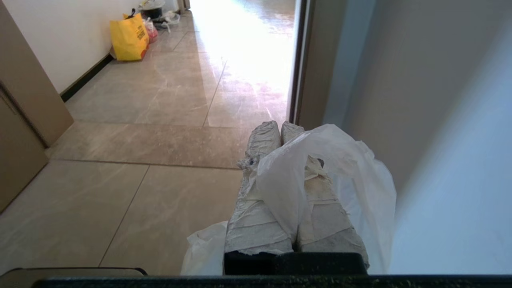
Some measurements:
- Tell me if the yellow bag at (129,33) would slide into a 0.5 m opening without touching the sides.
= Yep
